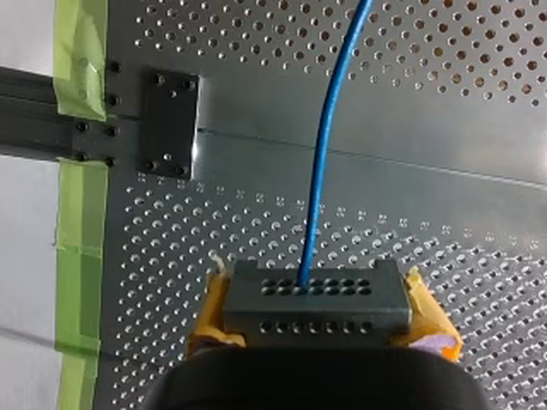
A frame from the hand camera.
What is the depth value of point (159, 118)? Tell me briefly. That's 19.6 inches.
If I'm looking through this camera, how far away is point (166, 303)? Tell me briefly. Close to 21.3 inches.
point (65, 234) or point (542, 125) nearer to camera
Tell me briefly. That's point (542, 125).
Quick one: depth of point (482, 29)? Tell me briefly. Roughly 17.0 inches from the viewpoint.
